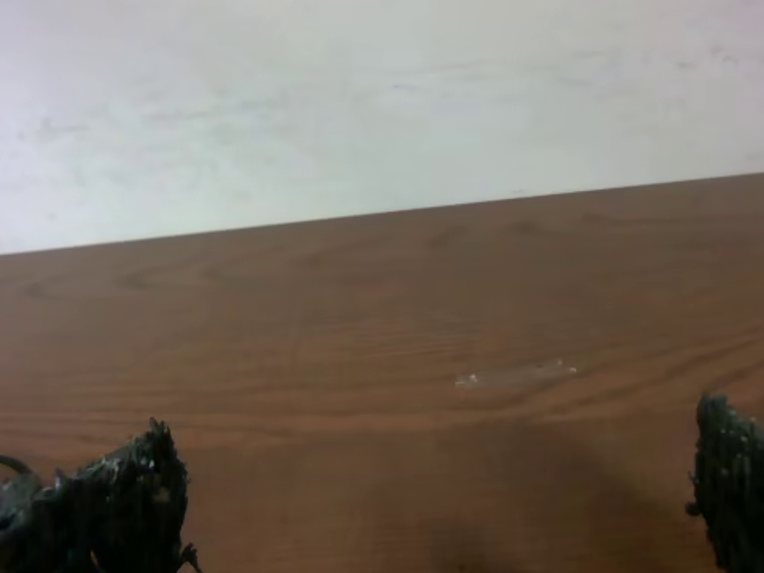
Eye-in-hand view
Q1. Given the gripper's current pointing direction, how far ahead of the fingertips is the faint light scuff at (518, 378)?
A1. 22.1 cm

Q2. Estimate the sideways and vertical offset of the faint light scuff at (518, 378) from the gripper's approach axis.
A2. 6.1 cm to the right and 13.2 cm down

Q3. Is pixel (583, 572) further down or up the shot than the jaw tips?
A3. down

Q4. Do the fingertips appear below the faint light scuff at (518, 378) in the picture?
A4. yes

